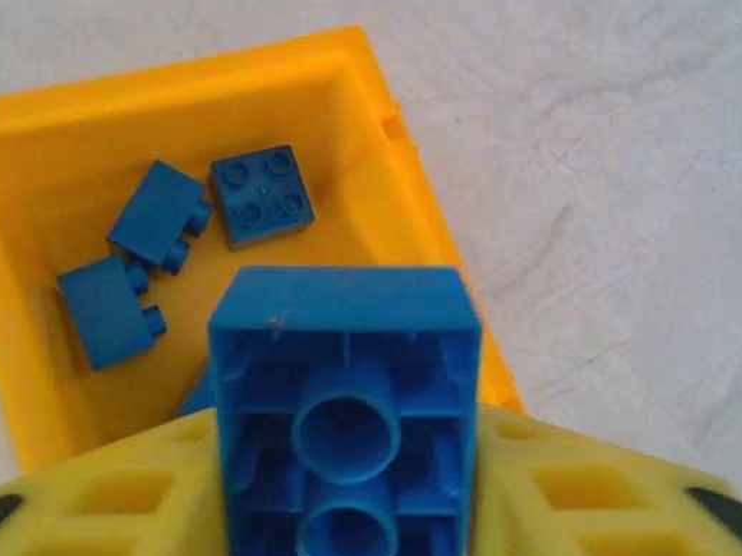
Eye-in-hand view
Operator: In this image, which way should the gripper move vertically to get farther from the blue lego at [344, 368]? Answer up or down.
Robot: down
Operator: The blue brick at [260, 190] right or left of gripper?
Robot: left
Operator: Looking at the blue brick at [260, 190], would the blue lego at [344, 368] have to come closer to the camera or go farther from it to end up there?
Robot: farther
